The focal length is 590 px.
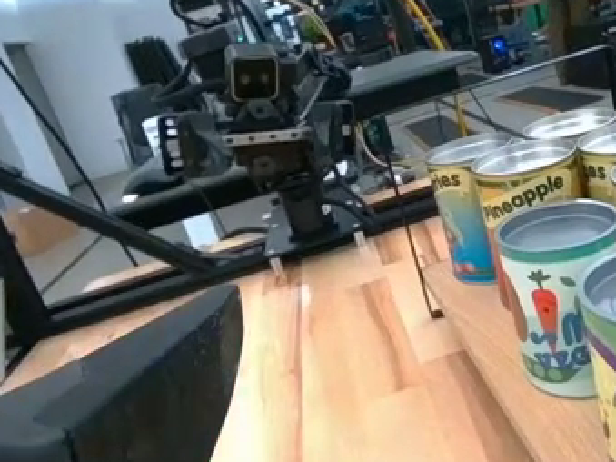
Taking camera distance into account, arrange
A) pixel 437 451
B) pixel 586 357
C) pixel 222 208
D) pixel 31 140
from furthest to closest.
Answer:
pixel 31 140, pixel 222 208, pixel 437 451, pixel 586 357

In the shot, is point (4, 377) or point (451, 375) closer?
point (451, 375)

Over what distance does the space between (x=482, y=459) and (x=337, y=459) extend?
0.096 meters

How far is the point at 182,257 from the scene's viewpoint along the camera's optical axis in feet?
2.488

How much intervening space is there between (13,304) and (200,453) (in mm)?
736

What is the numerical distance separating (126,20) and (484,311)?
208.36 inches

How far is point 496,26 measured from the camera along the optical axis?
451.8 centimetres

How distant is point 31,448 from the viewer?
58 mm

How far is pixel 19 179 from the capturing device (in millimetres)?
727

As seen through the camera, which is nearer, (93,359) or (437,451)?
(93,359)

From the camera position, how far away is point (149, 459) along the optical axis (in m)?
0.077

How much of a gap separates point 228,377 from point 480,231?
32.8 cm

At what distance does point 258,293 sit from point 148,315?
0.466 feet

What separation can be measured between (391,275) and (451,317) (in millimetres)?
198

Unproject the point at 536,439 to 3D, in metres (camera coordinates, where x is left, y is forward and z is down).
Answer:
(-0.112, 0.278, 0.102)

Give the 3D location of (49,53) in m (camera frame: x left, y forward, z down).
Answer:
(2.106, 5.132, -1.472)

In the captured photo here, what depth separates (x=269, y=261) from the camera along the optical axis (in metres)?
0.747

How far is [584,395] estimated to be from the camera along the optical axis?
0.287 meters

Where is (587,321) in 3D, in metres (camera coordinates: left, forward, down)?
(-0.108, 0.217, 0.035)

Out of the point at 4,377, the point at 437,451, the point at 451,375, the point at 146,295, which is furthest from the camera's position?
the point at 146,295

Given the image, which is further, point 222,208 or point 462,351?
point 222,208

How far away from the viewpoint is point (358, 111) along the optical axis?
1093 millimetres

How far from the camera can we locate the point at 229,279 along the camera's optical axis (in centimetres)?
75.2
